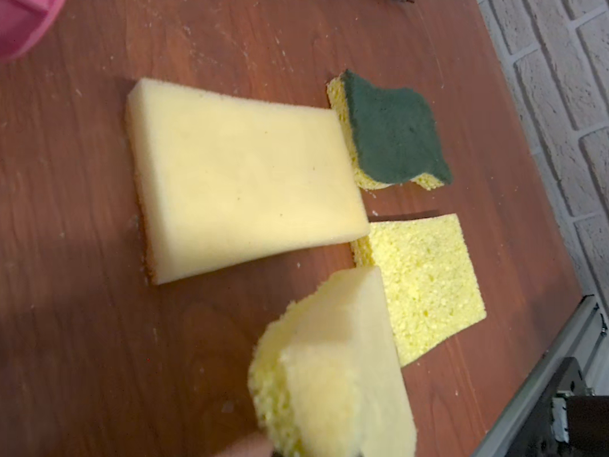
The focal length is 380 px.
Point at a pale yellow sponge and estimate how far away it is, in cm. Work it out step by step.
Position in the image: (419, 249)
Endpoints: (398, 221), (450, 336)
Size in pixels = sqrt((450 - 398)**2 + (336 - 221)**2) = 126 px
Actual size ~ 7.6 cm
Distance from the camera = focal length * actual size / size in pixels = 380 * 7.6 / 126 = 22.9 cm
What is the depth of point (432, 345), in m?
0.23
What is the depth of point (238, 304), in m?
0.17
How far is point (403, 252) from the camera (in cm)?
23.8
